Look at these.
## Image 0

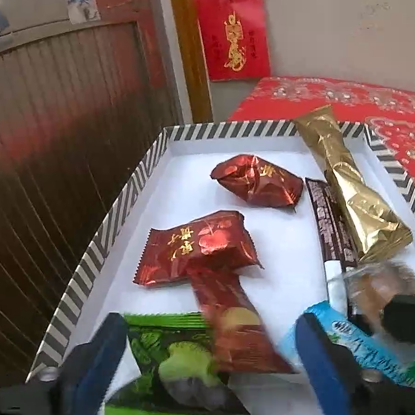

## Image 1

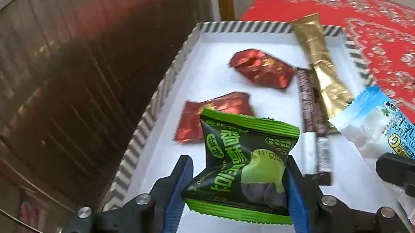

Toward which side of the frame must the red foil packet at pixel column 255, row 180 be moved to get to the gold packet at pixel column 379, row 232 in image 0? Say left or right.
right
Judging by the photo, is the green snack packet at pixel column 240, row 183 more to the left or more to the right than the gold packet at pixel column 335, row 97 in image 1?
left
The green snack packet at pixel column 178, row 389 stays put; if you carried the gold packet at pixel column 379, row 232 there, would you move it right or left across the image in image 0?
left
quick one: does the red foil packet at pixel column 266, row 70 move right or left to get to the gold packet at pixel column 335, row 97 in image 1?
right
